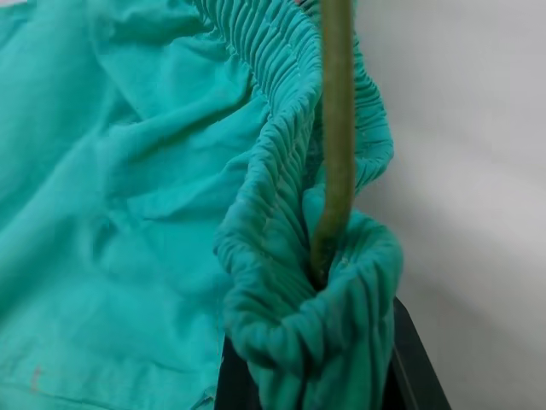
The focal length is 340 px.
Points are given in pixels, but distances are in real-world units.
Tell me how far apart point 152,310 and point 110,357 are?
24 millimetres

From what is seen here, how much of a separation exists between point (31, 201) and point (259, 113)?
106mm

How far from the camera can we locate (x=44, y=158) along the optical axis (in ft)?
0.47

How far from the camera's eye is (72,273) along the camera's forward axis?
0.13 metres

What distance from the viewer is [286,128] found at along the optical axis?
7.1cm

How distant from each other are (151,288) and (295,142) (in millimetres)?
84

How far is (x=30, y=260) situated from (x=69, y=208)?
0.03m

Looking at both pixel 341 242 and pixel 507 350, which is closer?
pixel 341 242

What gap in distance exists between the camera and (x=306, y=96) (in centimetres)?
7.5

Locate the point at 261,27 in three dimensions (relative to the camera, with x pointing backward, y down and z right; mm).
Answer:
(-103, -55, -2)

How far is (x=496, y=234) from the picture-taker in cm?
13.2

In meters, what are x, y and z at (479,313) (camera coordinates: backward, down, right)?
(-0.125, 0.041, 0.080)

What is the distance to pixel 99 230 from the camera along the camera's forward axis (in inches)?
5.16

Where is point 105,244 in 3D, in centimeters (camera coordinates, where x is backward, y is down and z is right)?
(-13.0, 1.6, -6.4)

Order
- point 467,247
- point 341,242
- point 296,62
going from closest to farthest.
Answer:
point 341,242, point 296,62, point 467,247

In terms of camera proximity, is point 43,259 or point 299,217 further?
point 43,259

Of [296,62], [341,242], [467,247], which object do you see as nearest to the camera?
[341,242]

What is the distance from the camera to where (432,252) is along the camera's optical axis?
134 mm

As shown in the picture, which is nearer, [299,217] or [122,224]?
[299,217]

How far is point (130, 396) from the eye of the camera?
11.6 centimetres

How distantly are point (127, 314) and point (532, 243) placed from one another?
0.518 feet

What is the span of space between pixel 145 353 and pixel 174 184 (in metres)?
0.06

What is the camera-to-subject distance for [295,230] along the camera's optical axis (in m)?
0.07
